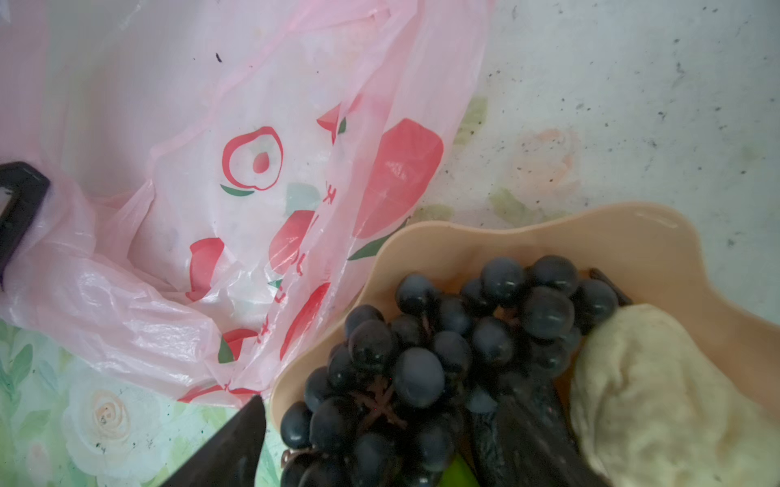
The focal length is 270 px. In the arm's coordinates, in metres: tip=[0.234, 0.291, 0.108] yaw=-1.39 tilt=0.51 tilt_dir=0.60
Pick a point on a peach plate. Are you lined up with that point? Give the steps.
Peach plate: at (638, 240)
Spot straight below the gripper: (386, 394)
Offset right in the image ≈ 0.100 m
Offset up in the image ≈ 0.056 m
Image right, in the arm's axes = (cos(yaw), sin(yaw)) = (cos(-1.39), sin(-1.39)) = (0.180, -0.984)
Image up, in the arm's axes = (-sin(yaw), cos(yaw)) = (0.984, 0.180)
Move = offset right · image right + offset up · image up = 0.100 · (0.180, -0.984) + 0.056 · (0.984, 0.180) = (0.073, -0.088) m
Target = tip + move = (0.234, 0.291) + (0.073, -0.088) = (0.307, 0.203) m
Length of the move = √(0.073² + (-0.088)²) = 0.114 m
Lined up (within 0.02 m)? 0.114 ≥ 0.02, so no
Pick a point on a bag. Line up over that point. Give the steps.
Bag: at (250, 129)
Spot straight below the gripper: (386, 394)
Offset right in the image ≈ -0.125 m
Offset up in the image ≈ 0.145 m
Image right, in the arm's axes = (cos(yaw), sin(yaw)) = (cos(-1.39), sin(-1.39)) = (0.180, -0.984)
Image up, in the arm's axes = (-sin(yaw), cos(yaw)) = (0.984, 0.180)
Move = offset right · image right + offset up · image up = -0.125 · (0.180, -0.984) + 0.145 · (0.984, 0.180) = (0.120, 0.149) m
Target = tip + move = (0.234, 0.291) + (0.120, 0.149) = (0.354, 0.440) m
Length of the move = √(0.120² + 0.149²) = 0.191 m
Already lined up (within 0.02 m)? 0.191 ≥ 0.02, so no
